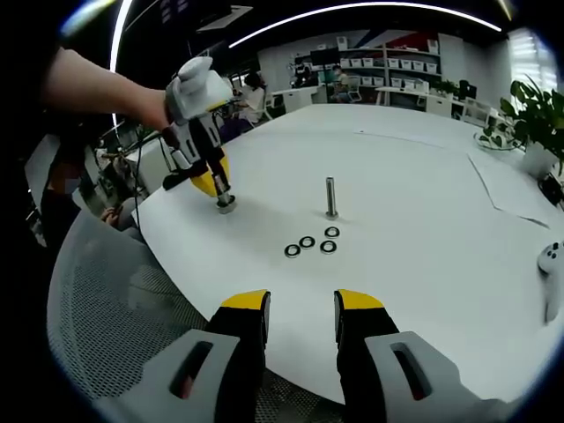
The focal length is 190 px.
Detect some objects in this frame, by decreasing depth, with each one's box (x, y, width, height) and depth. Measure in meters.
white office chair: [347, 77, 15, 26]; 4.328 m
white storage bin: [361, 77, 12, 8]; 4.106 m
white storage bin: [362, 58, 12, 10]; 3.676 m

